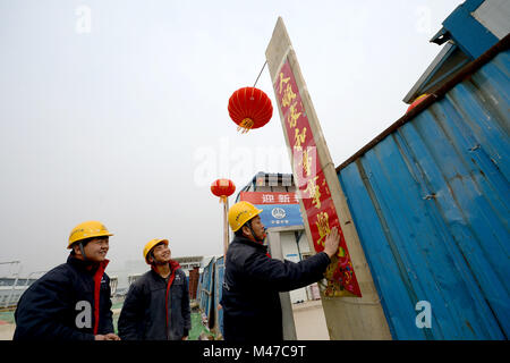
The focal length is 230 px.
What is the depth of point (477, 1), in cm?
264.8
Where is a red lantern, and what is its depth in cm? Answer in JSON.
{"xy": [249, 108], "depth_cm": 276.5}
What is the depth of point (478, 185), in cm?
103.6
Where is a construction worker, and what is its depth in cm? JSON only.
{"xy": [262, 278], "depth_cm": 138.9}
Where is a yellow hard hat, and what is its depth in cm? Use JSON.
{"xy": [87, 231], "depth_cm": 177.4}
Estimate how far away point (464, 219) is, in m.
1.077
